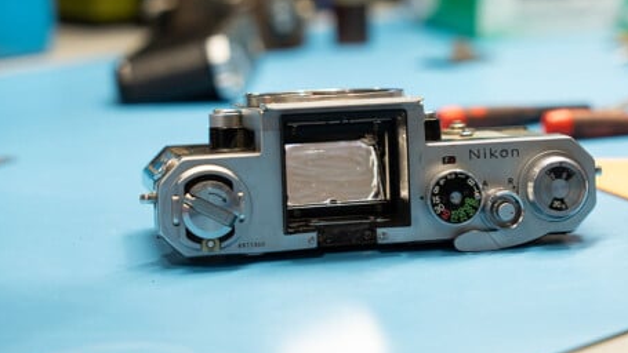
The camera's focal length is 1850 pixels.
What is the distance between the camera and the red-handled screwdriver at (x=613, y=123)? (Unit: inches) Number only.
29.1
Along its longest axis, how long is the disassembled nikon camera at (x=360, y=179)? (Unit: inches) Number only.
5.7
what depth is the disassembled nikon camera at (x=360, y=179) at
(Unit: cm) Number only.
60.9
